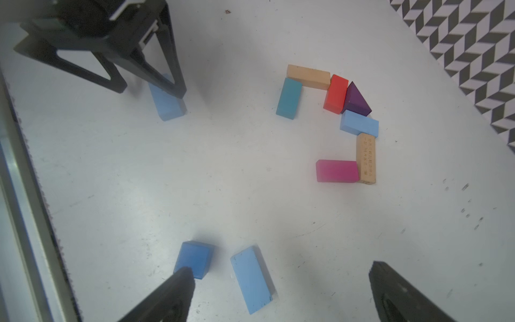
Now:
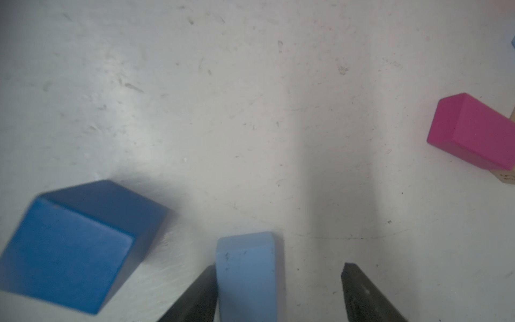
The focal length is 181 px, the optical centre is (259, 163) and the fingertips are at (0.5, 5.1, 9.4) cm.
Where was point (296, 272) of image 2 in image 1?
[275, 260]
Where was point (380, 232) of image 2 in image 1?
[311, 229]
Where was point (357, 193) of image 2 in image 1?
[293, 214]
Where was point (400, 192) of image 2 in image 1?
[313, 207]
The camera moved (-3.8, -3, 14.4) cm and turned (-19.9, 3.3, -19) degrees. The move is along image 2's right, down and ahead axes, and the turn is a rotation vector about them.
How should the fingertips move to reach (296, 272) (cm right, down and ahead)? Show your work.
Same point in image 1: (275, 260)
Lens distortion: small
With the camera's turn undone = (275, 260) rotated by (19.9, -3.3, 19) degrees = (244, 189)
Disparity in y = 189 − 272 = -83 px
Pixels from centre = 189 − 163 = 26 px
Depth = (focal length × move down − pixels from centre × move ahead) ÷ disparity = (181 × (-3) − 26 × 14.4) ÷ (-83) = (-543 − 374.4) ÷ (-83) = -917.4 ÷ (-83) = 11.1 cm
Right of the camera ≈ 2.2 cm
Down from the camera ≈ 6.3 cm
Offset = (right, down, depth) − fingertips = (2.2, 6.3, 11.1) − (0.5, 5.1, 9.4) = (1.7, 1.2, 1.7) cm
Between the fingers? maybe
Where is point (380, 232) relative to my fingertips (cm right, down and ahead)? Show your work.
Same point in image 1: (311, 229)
Lens distortion: small
With the camera's turn undone = (311, 229) rotated by (19.9, -3.3, 19) degrees = (284, 174)
Disparity in x = 284 − 380 = -96 px
Pixels from centre = 284 − 259 = 25 px
Depth = (focal length × move right − pixels from centre × move ahead) ÷ disparity = (181 × (-3.8) − 25 × 14.4) ÷ (-96) = (-687.8 − 360) ÷ (-96) = -1047.8 ÷ (-96) = 10.9 cm
Right of the camera ≈ 7.3 cm
Down from the camera ≈ 3.9 cm
Offset = (right, down, depth) − fingertips = (7.3, 3.9, 10.9) − (0.5, 5.1, 9.4) = (6.8, -1.2, 1.5) cm
Between the fingers? no
